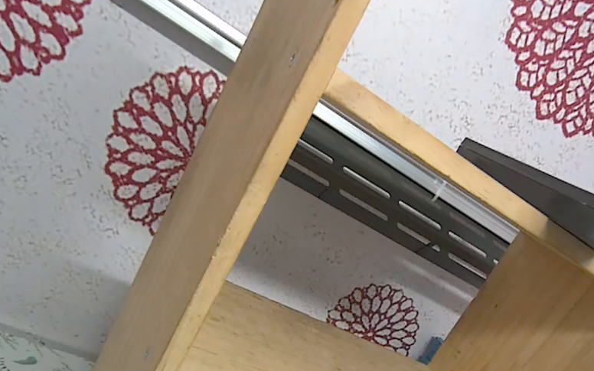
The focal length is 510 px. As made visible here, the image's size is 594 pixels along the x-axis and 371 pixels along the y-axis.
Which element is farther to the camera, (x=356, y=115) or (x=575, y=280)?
(x=575, y=280)

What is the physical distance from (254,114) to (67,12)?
0.357 m

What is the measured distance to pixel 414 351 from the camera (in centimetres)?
82.2

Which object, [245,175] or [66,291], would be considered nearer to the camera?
[245,175]

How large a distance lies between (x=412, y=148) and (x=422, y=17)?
381 mm

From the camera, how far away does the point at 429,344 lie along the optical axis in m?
0.823

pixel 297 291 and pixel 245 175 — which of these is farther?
pixel 297 291

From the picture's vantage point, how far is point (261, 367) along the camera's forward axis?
0.433 metres

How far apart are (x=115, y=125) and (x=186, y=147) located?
0.084 meters

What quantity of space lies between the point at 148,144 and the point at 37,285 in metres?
0.223

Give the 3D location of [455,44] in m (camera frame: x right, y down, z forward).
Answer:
(0.201, -0.159, 0.680)

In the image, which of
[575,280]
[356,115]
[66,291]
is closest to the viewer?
[356,115]

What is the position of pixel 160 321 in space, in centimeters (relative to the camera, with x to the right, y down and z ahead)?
(-9.9, 9.4, 36.6)

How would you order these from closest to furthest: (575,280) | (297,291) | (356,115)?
(356,115) → (575,280) → (297,291)

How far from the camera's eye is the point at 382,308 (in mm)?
787

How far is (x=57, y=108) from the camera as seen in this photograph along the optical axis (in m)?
0.627

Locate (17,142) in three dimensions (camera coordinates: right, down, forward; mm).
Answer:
(-319, -39, 625)

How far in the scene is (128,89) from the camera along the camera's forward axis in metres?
0.639

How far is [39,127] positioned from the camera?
2.058 feet

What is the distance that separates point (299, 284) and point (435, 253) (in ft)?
0.672

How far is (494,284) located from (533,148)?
0.243 metres

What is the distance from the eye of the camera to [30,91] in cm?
61.6

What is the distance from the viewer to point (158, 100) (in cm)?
64.8
